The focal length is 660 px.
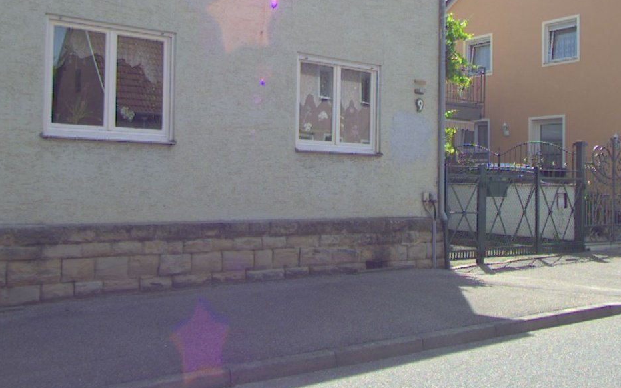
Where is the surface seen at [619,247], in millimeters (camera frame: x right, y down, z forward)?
(6071, 1004, 13725)

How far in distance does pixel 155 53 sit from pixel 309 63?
2415 mm

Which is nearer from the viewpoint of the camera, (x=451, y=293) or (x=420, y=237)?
(x=451, y=293)

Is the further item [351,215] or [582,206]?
[582,206]

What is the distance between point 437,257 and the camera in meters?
11.0

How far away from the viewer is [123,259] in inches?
296

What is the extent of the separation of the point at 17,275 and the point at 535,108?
50.9ft

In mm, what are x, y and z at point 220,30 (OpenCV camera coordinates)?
(-1170, -2034, 8343)

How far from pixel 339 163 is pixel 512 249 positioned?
5257 millimetres

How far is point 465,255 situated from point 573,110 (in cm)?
828

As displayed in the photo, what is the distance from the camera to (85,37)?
7589 millimetres

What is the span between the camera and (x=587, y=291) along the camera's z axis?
8658mm

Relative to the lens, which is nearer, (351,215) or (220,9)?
(220,9)

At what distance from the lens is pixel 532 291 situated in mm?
8570

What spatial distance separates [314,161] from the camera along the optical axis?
9.42 metres

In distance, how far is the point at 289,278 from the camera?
9.07 meters

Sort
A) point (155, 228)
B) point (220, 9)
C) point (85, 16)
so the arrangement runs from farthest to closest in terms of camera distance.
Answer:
point (220, 9) > point (155, 228) > point (85, 16)

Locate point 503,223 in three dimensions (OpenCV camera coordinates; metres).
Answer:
(4.13, 0.60, 14.67)

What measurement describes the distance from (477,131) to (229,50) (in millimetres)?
13604

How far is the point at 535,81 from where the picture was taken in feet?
61.5

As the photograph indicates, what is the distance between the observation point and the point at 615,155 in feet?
55.9

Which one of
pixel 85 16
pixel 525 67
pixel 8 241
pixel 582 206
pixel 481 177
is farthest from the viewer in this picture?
pixel 525 67

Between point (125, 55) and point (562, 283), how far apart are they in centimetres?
661
